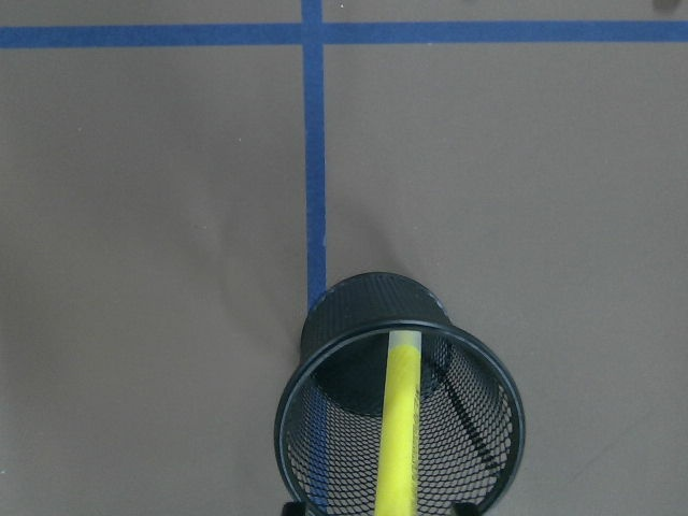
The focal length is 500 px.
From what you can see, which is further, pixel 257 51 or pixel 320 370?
pixel 320 370

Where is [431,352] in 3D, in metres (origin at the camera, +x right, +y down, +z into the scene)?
(0.047, 0.050, 0.269)

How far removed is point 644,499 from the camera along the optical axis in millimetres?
292

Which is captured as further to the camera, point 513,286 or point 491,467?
point 513,286

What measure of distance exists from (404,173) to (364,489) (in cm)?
14.9

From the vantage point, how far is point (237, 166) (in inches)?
9.92

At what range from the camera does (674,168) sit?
25.6 cm

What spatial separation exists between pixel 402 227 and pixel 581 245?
0.095 m

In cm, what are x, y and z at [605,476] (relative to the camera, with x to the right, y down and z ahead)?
(15.2, 12.6, 28.9)

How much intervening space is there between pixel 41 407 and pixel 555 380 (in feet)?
0.933

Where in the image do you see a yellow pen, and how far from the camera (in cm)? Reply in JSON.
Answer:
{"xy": [398, 429], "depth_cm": 17.9}

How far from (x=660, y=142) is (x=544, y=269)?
8.6 cm

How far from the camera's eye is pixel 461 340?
0.574 feet

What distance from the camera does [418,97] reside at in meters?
0.248

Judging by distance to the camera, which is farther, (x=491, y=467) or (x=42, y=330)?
(x=42, y=330)

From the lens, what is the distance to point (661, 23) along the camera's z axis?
0.799 ft

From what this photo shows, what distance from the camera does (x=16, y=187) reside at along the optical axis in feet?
0.827

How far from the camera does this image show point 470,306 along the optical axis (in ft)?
0.879
